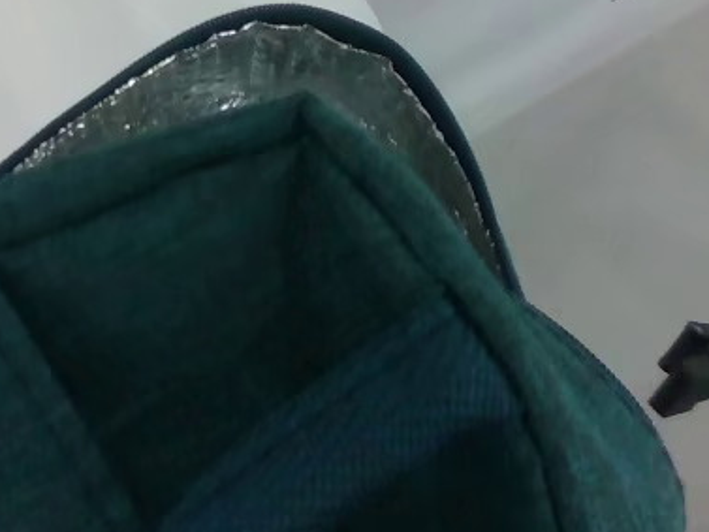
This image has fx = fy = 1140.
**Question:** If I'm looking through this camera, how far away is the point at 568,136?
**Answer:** 58.3 in or so.

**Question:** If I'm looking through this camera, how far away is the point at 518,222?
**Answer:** 60.2 in or so.

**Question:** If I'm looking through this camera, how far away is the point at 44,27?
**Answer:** 18.4 in or so.

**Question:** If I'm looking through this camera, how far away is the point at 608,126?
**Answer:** 57.7 in or so.

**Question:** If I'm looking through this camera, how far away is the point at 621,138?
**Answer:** 57.6 in or so.

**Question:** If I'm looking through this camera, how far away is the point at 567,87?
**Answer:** 57.8 in or so.

